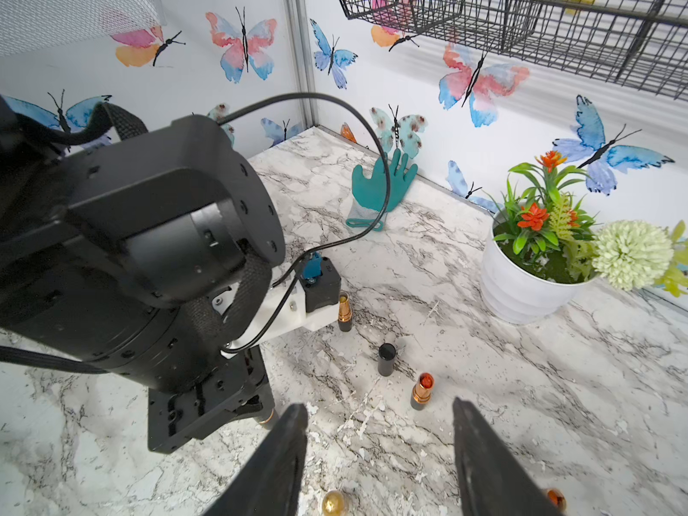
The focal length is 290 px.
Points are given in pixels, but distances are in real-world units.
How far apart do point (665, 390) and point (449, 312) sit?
26.6cm

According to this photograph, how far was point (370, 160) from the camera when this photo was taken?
64.4 cm

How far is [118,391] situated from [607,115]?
0.70 metres

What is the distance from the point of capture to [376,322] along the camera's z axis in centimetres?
39.7

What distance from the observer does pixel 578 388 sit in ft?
1.06

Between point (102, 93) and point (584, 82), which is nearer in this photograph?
point (584, 82)

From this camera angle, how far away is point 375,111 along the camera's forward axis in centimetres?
63.5

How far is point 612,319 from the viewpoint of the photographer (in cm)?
37.4

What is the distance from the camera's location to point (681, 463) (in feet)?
0.89

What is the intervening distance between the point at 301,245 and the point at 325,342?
0.558 feet

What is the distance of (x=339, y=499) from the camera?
251 millimetres

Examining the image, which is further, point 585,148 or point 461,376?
point 585,148

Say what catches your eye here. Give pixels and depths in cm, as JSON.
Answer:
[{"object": "short black open tube", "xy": [386, 359], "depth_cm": 31.9}]

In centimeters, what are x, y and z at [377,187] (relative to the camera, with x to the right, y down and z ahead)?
(6.9, -12.9, 56.1)

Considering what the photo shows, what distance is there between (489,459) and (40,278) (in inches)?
6.13

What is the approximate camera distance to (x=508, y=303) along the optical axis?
346 mm

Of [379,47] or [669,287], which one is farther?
[379,47]

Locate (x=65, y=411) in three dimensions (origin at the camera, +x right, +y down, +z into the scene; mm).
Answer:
(-309, 161, 358)
